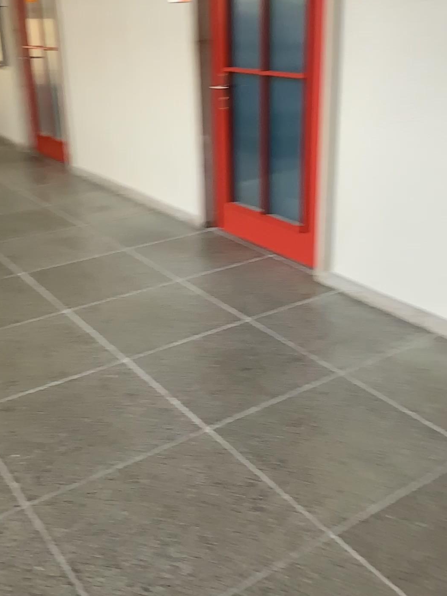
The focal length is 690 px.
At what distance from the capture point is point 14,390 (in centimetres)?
289

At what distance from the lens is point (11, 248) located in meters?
4.52

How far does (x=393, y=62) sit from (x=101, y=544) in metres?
2.42

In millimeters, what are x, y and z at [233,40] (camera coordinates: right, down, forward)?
(59, -1621, 4247)

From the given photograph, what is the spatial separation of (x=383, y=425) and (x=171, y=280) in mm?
1759

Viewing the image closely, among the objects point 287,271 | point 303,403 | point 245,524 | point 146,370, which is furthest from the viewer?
point 287,271

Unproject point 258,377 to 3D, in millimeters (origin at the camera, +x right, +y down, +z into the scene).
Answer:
(150, 336, 2932)

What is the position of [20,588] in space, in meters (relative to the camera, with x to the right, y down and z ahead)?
(-0.55, 0.79, 1.92)

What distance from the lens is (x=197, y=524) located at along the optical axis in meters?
2.12

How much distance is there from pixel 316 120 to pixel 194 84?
124 centimetres

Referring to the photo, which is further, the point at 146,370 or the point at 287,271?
the point at 287,271

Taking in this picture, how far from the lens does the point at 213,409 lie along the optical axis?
2.71 m

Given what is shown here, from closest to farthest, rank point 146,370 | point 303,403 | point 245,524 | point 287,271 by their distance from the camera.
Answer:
point 245,524 → point 303,403 → point 146,370 → point 287,271

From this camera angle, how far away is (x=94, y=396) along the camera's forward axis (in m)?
2.82

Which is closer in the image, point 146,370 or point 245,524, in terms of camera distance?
point 245,524

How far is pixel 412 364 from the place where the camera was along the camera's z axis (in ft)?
9.88

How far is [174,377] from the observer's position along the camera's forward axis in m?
2.95

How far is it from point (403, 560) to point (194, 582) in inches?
23.3

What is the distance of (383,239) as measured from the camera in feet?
11.4

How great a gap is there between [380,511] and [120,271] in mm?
2409

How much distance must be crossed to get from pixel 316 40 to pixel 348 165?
2.27 ft

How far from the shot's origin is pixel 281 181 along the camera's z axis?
13.7ft
